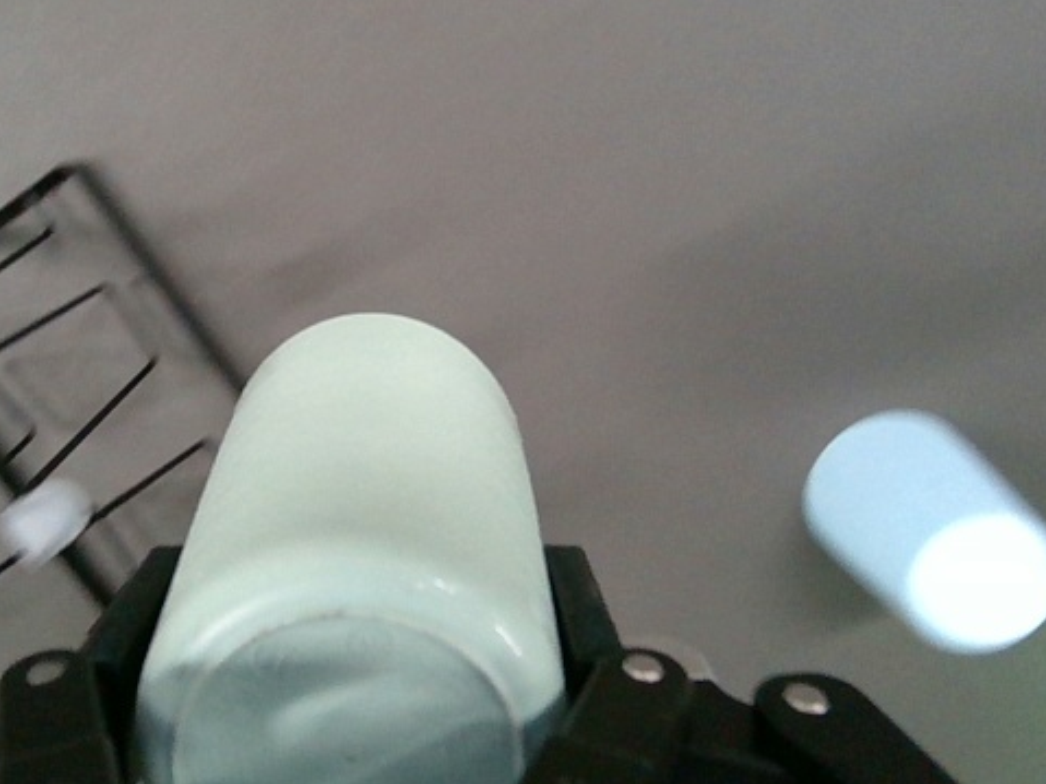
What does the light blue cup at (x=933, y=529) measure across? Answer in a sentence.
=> The light blue cup at (x=933, y=529) is approximately 71 mm in width.
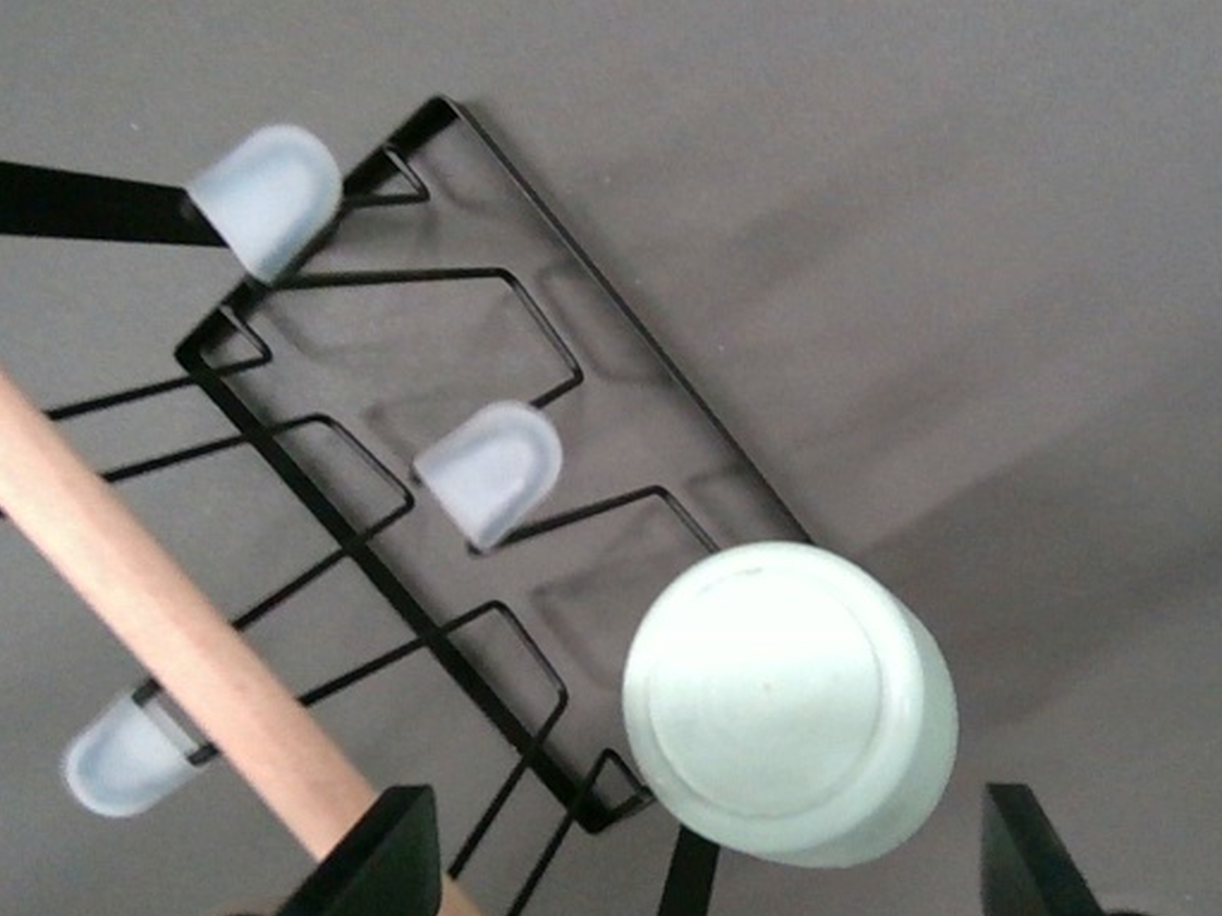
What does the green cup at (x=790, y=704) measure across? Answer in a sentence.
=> The green cup at (x=790, y=704) is approximately 66 mm in width.
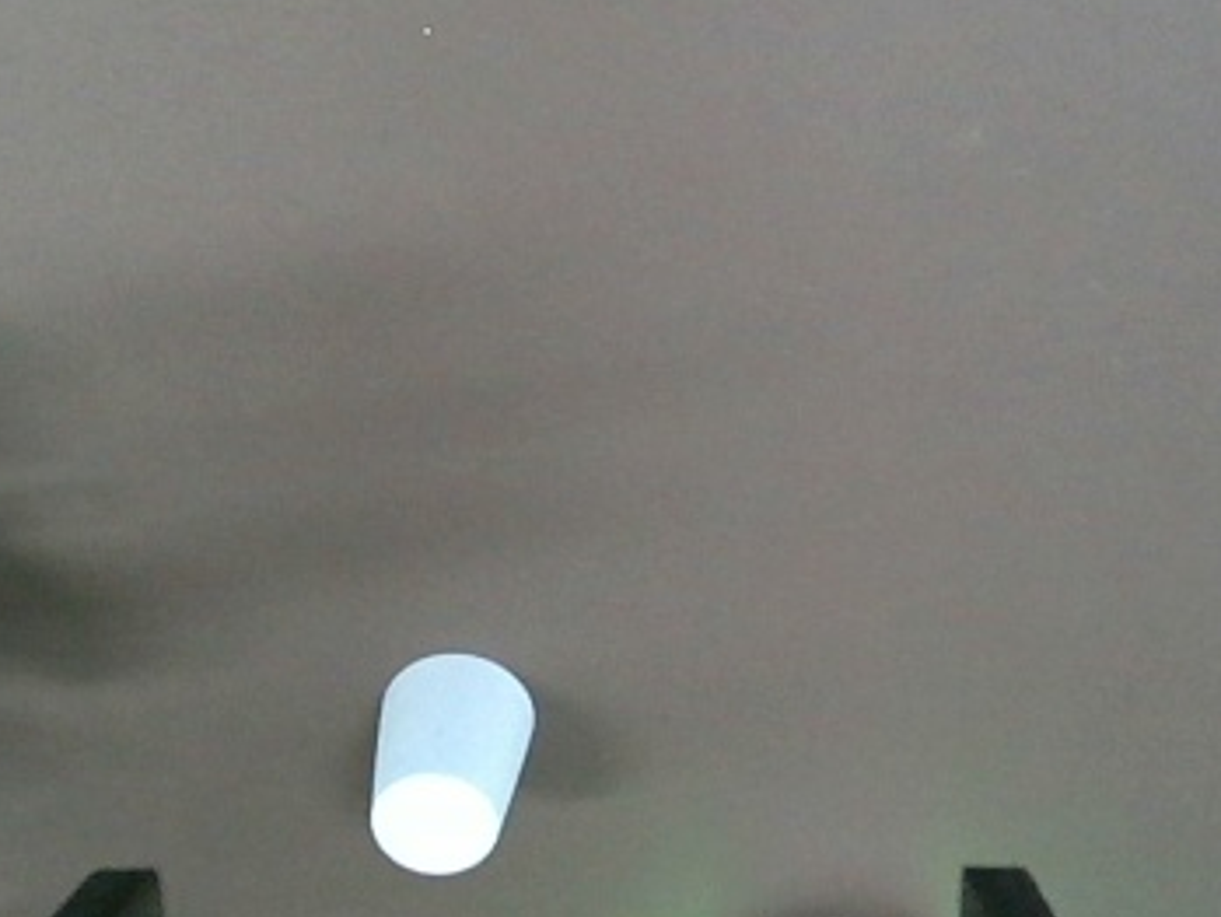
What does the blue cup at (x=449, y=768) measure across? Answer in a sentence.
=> The blue cup at (x=449, y=768) is approximately 66 mm in width.
